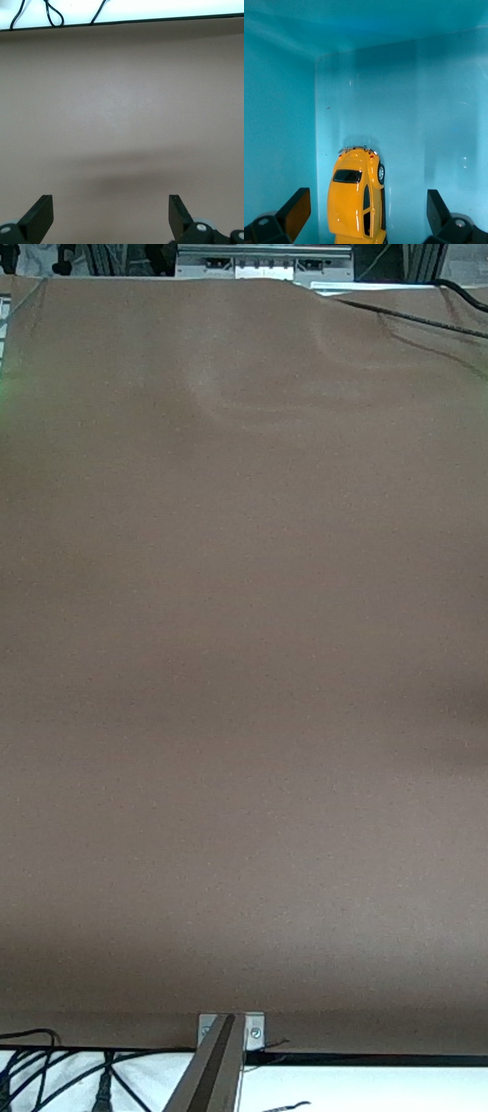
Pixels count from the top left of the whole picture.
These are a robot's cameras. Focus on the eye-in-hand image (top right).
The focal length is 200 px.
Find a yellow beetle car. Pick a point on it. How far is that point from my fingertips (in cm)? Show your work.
Where the fingertips would meet: at (370, 193), depth ~ 16.4 cm
Yellow beetle car: at (354, 203), depth ~ 16.1 cm
Forward = object depth - fingertip depth = 16.1 - 16.4 = -0.3 cm
Right of the fingertips ~ -1.3 cm
Down from the fingertips ~ 0.6 cm
Total distance = sqrt(forward**2 + right**2 + down**2) = sqrt((-0.3)**2 + (-1.3)**2 + 0.6**2) = 1.5 cm
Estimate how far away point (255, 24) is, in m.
0.151
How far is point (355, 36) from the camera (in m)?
0.178
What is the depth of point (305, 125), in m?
0.202
